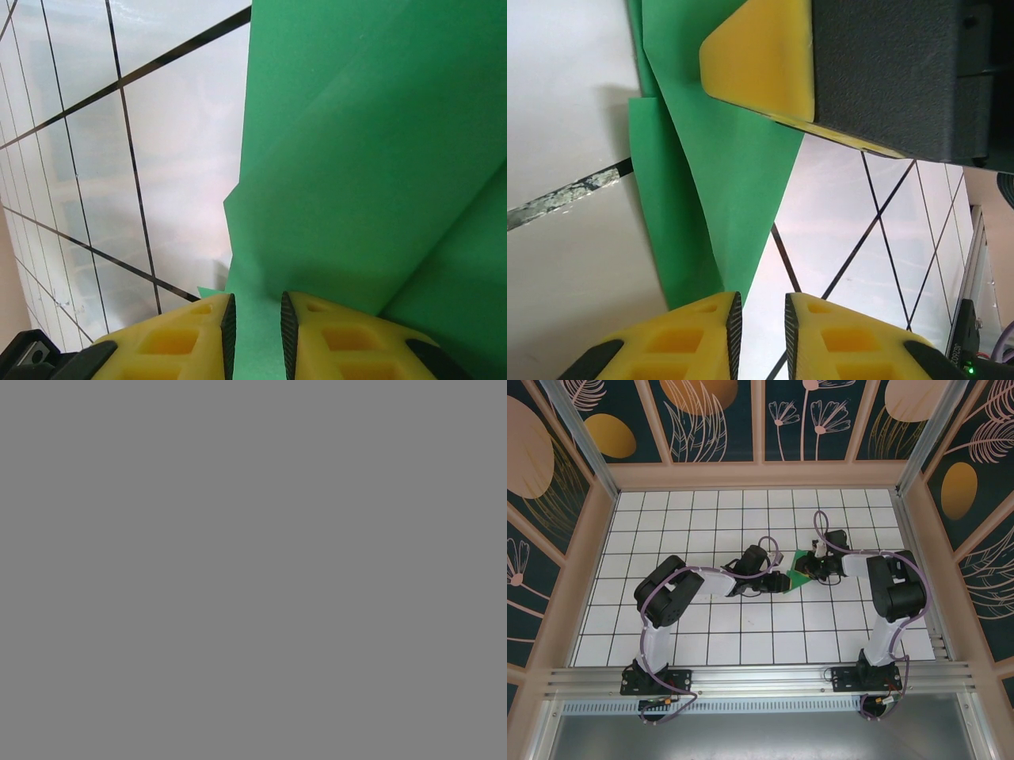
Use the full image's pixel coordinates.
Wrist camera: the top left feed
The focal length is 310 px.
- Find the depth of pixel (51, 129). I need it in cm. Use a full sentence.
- The range from the camera to pixel (51, 129) is 24.9cm.
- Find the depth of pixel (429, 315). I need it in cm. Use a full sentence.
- The range from the camera to pixel (429, 315) is 6.4cm.
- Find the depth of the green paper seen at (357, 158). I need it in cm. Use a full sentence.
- The range from the camera to the green paper seen at (357, 158) is 6.7cm.
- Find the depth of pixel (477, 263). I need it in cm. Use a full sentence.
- The range from the camera to pixel (477, 263) is 5.7cm.
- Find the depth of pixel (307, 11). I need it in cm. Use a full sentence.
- The range from the camera to pixel (307, 11) is 7.2cm.
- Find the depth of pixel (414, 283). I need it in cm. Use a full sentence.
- The range from the camera to pixel (414, 283) is 6.5cm.
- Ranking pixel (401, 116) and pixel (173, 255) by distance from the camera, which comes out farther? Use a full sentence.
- Seen from the camera, of pixel (401, 116) and pixel (173, 255) the further one is pixel (173, 255).
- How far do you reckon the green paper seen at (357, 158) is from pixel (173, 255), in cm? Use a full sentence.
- Pixel (173, 255) lies at a distance from the green paper seen at (357, 158) of about 10.3cm.
